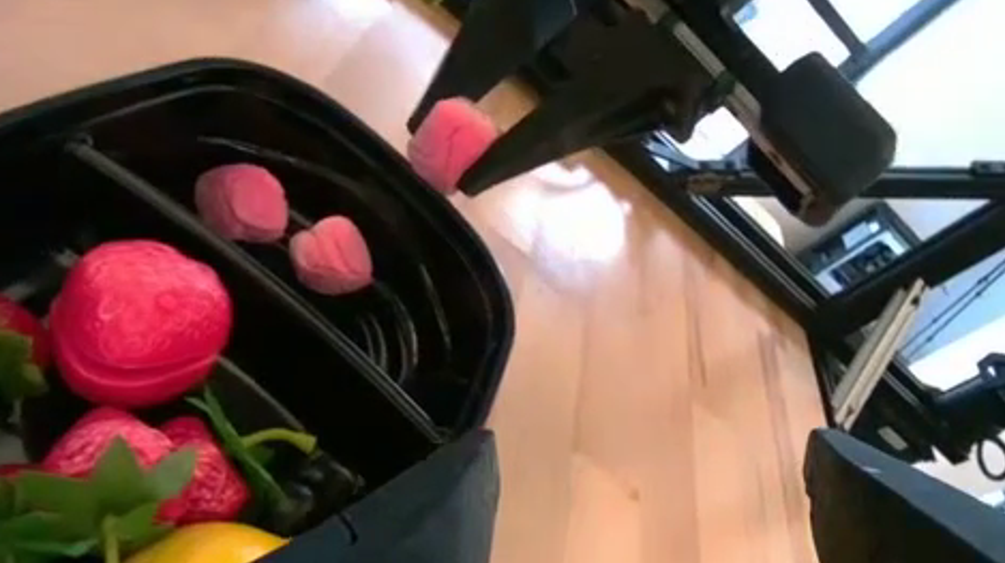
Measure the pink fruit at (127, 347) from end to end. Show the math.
Real size ≈ 4.6 cm
Opposite edges: (100, 403), (175, 252)
Size in pixels = √((175 - 100)² + (403 - 252)²) = 169 px
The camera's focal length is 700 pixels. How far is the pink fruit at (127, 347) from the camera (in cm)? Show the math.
Distance from the camera = focal length · real size / size in pixels = 700 · 4.6 / 169 = 19.1 cm
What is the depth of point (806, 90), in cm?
20.2
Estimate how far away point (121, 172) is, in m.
0.20
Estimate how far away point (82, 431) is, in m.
0.16
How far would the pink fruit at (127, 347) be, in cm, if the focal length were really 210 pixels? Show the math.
Distance from the camera = focal length · real size / size in pixels = 210 · 4.6 / 169 = 5.7 cm
